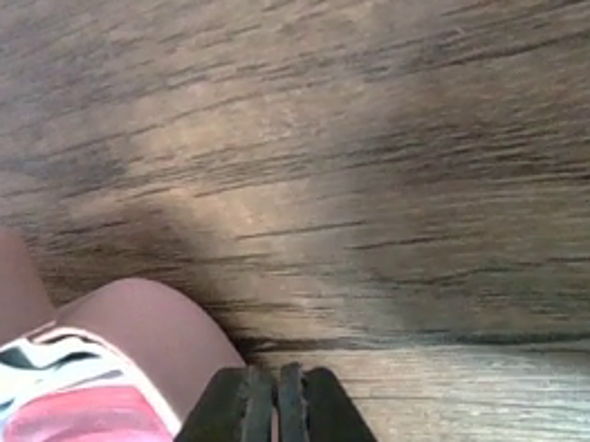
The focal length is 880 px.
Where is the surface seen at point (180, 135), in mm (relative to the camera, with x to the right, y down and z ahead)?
(-15, -11, 110)

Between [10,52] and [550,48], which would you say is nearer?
[550,48]

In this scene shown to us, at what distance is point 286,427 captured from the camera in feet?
0.27

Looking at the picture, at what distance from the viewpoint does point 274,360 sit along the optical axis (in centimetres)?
12.0

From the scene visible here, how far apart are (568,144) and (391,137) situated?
19mm

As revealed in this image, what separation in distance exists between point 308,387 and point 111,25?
5.1 centimetres

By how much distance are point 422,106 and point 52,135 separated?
2.46 inches

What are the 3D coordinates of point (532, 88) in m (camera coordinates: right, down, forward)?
(0.022, -0.012, 0.079)

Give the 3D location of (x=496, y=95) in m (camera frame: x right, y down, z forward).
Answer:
(0.019, -0.012, 0.082)

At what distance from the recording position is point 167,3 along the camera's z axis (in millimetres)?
101

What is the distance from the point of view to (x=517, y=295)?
0.301ft

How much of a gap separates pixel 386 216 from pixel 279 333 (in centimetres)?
2.8

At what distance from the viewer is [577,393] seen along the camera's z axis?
9.3 centimetres

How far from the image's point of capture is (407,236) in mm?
96

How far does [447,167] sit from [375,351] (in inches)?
1.13

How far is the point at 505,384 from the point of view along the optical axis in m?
0.10

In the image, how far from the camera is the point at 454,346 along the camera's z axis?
100 millimetres

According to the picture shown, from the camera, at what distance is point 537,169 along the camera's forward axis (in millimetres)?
83
